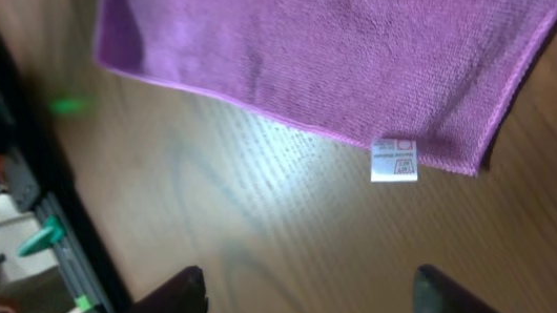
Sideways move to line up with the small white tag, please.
1.6 in right
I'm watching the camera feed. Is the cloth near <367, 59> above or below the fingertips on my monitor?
above
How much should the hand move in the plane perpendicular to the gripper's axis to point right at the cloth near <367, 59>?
1.3 in right and 1.9 in up
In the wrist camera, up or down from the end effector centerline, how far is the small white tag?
0.5 in up
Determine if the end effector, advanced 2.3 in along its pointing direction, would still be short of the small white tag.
yes
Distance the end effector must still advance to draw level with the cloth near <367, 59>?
4.7 in
